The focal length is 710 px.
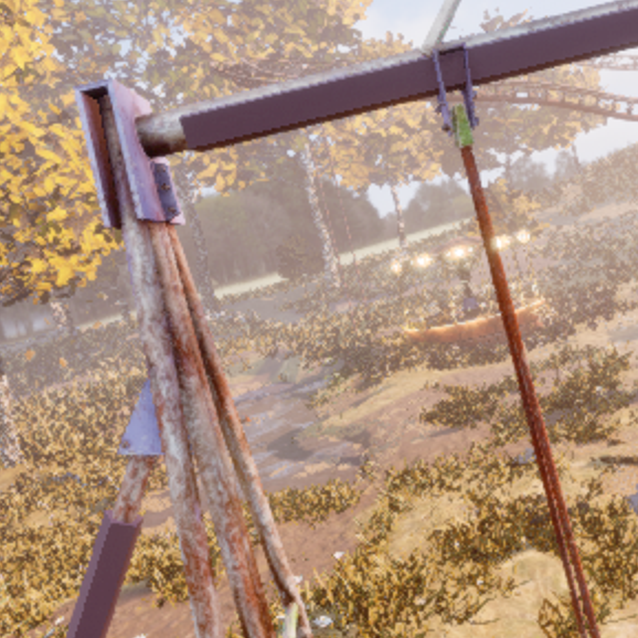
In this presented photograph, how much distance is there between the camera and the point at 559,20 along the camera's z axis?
2.12 metres

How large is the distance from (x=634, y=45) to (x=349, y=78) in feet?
2.99

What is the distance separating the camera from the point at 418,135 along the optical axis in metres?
75.3

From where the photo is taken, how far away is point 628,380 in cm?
2060

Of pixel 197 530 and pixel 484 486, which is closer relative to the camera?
pixel 197 530

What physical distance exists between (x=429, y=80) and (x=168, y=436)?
1327 mm

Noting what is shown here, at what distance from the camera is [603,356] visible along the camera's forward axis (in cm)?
2190

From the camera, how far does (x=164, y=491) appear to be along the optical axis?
955 inches

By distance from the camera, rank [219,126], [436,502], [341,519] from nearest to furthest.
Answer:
[219,126] < [436,502] < [341,519]

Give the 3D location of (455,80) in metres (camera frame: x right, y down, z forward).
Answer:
(0.44, -0.74, 2.17)

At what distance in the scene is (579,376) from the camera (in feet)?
70.6

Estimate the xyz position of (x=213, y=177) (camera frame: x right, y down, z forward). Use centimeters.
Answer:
(-1032, -1431, 7395)

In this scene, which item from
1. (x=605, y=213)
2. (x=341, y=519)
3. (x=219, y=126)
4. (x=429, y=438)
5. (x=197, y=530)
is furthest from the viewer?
(x=605, y=213)

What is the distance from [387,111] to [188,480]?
7459cm

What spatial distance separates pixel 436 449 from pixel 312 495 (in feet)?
12.9

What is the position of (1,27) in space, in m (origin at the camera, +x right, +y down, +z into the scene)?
(-10.88, -10.14, 26.32)

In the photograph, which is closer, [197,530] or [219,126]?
[197,530]

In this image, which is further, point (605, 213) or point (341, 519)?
point (605, 213)

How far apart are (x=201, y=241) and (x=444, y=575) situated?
221ft

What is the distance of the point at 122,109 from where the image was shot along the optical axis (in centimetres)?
221

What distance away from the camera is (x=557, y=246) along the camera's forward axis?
2216 inches

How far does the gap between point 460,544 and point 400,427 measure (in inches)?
442

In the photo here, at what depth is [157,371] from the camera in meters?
2.12
